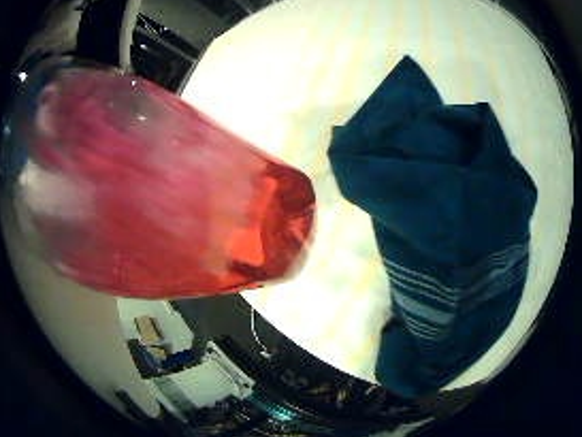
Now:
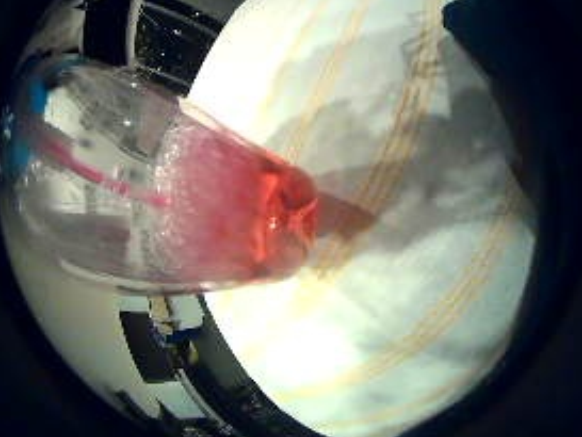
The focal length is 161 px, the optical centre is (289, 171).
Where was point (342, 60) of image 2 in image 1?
[298, 143]
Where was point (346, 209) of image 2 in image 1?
[301, 203]
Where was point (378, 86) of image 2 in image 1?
[311, 159]
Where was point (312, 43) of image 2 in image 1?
[285, 127]
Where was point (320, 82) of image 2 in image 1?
[289, 153]
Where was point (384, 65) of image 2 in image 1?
[314, 149]
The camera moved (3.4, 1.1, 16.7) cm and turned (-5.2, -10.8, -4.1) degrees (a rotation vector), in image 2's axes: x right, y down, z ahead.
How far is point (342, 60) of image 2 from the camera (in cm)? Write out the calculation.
In image 1: (298, 143)
Lens distortion: too large to triangulate
Depth ~ 10.0 cm
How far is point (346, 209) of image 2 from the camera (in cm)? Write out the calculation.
In image 1: (301, 203)
Lens distortion: small
Without the rotation = (301, 203) rotated by (5.2, 10.8, 4.1) degrees = (330, 191)
Shift in y = 191 - 209 = -18 px
Pixels from centre = 191 - 171 = 20 px
Depth = (focal length * move down - pixels from centre * move ahead) / shift = (161 * 1.1 - 20 * 16.7) / (-18) = (177.1 - 334) / (-18) = -156.9 / (-18) = 8.7 cm
